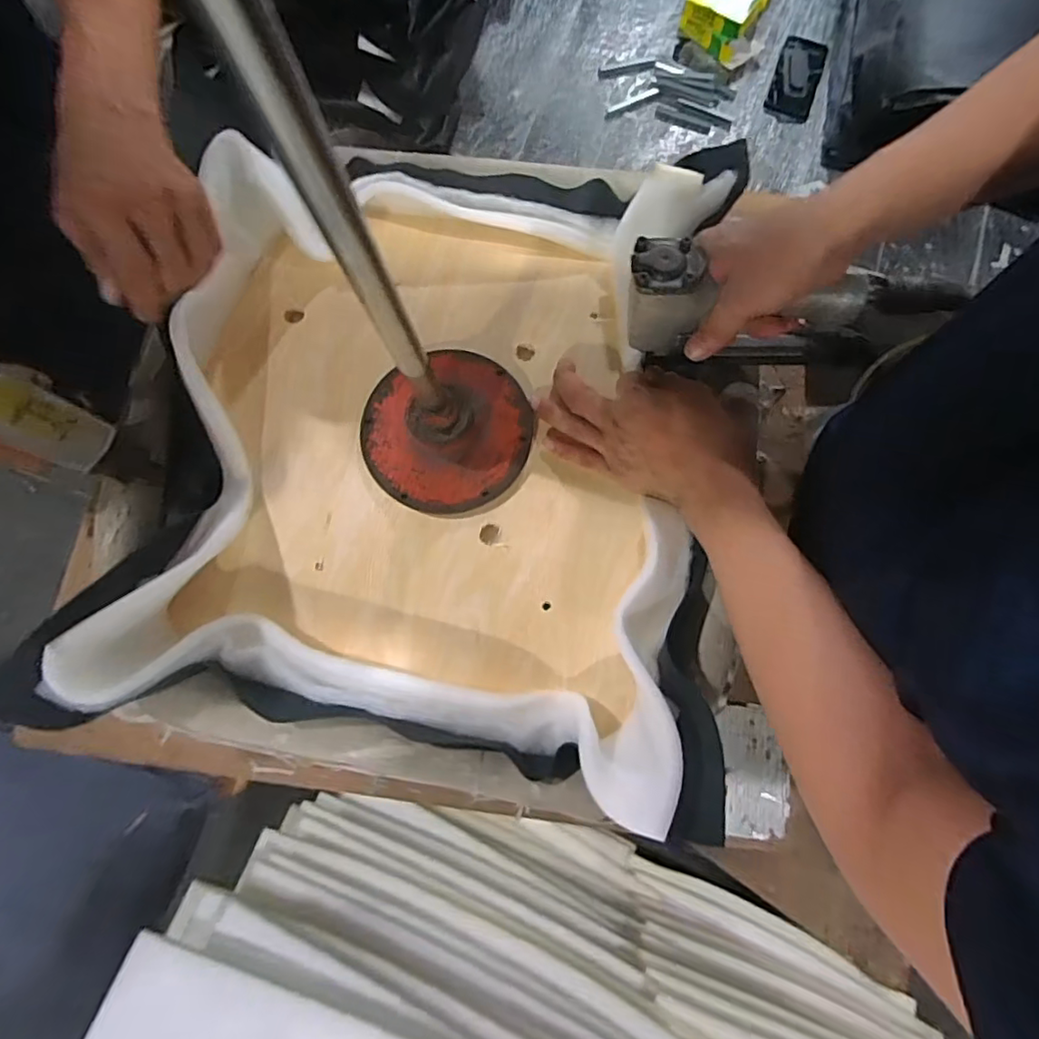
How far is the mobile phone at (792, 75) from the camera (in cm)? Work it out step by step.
Edge pixels: (808, 39), (781, 123)
Real span parallel to the image plane ≈ 15.9 cm
Span in the image = √((808 - 781)² + (123 - 39)²) = 88 px
Focal length ≈ 590 px
Depth = focal length · real span / span in the image = 590 · 15.9 / 88 = 106.6 cm
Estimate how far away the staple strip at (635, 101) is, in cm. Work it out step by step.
Edge pixels: (604, 116), (660, 91)
Real span parallel to the image plane ≈ 10.9 cm
Span in the image = √((660 - 604)² + (116 - 91)²) = 61 px
Depth = focal length · real span / span in the image = 590 · 10.9 / 61 = 105.4 cm
